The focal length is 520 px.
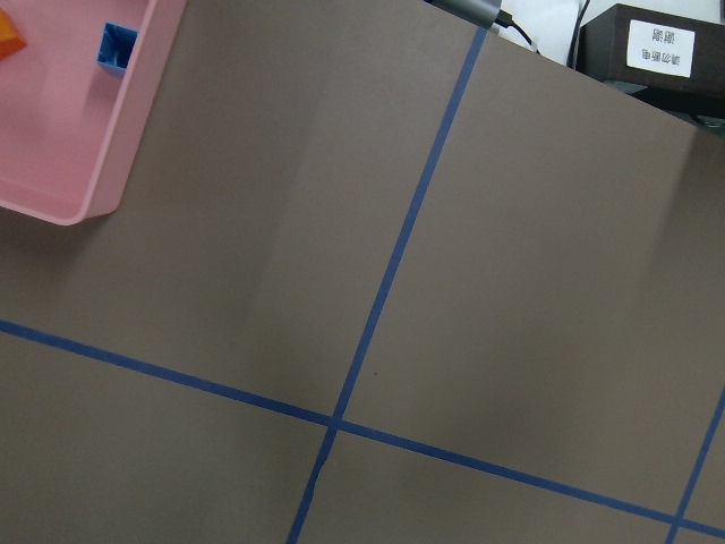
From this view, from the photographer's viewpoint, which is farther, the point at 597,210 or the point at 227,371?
the point at 597,210

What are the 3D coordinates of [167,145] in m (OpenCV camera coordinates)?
(-0.171, -0.109, 0.456)

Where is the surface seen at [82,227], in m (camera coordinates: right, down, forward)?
(-0.242, -0.037, 0.449)

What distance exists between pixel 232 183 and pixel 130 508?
308 millimetres

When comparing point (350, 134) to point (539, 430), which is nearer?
point (350, 134)

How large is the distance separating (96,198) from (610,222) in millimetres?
469

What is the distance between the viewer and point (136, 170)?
45.3cm

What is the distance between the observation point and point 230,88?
1.514 feet

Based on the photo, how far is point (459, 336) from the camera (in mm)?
514

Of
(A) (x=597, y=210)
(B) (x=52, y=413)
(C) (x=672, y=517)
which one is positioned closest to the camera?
(B) (x=52, y=413)

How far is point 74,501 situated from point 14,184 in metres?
0.28

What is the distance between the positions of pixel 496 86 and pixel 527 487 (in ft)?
1.32

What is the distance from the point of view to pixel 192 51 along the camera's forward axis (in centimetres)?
45.4

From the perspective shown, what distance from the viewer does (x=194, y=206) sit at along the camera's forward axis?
1.521ft

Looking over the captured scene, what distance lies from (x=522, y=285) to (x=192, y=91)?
1.175ft

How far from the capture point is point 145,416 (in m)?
0.47

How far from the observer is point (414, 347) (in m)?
0.51

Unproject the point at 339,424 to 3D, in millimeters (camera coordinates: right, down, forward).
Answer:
(-23, 147, 500)

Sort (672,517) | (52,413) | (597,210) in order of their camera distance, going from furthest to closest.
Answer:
(672,517) > (597,210) > (52,413)

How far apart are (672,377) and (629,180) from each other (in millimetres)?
216

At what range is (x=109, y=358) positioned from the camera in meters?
0.46

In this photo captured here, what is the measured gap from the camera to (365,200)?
48.9cm

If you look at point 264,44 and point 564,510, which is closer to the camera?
point 264,44
